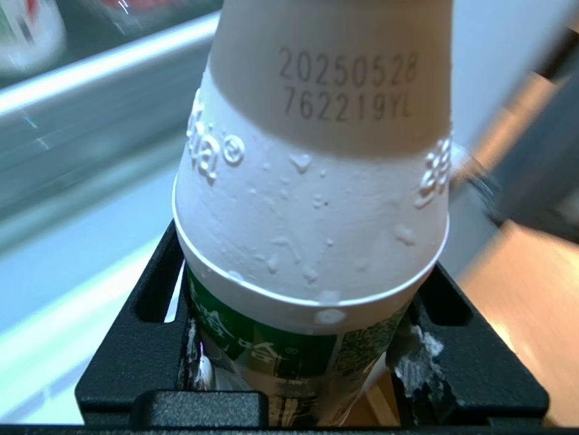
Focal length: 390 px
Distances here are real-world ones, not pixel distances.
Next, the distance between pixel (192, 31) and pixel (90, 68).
~0.064 metres
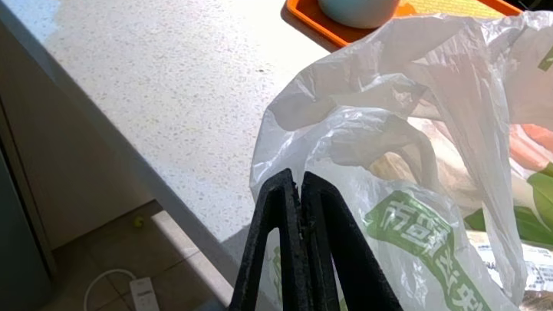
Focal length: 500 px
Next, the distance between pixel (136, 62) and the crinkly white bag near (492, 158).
~0.381 metres
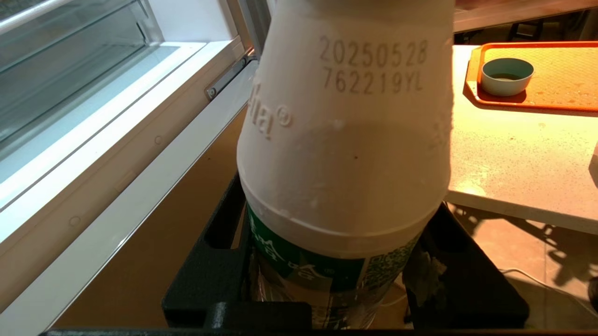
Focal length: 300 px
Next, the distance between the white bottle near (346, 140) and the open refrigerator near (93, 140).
~0.371 metres
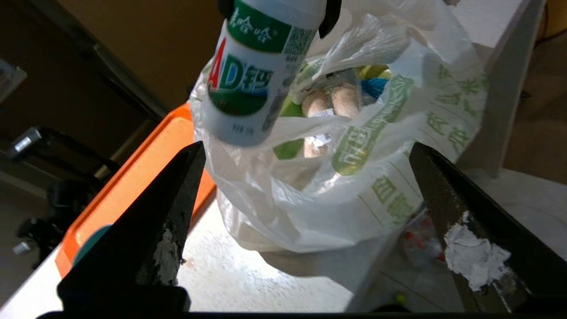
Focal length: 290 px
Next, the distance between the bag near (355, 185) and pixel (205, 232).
~0.323 metres
